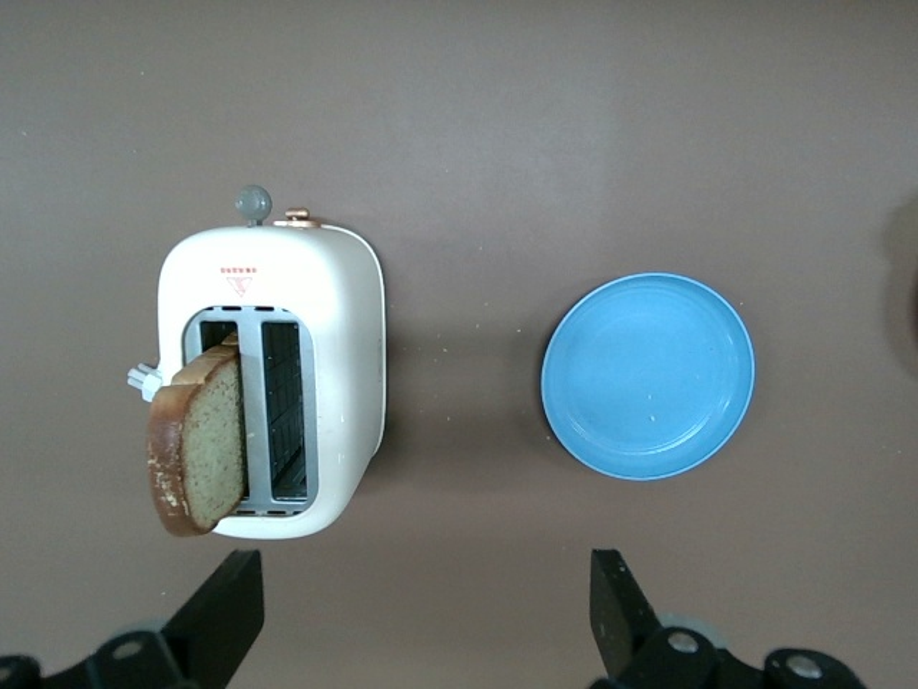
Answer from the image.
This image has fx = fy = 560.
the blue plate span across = 8 in
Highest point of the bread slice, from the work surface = 9 in
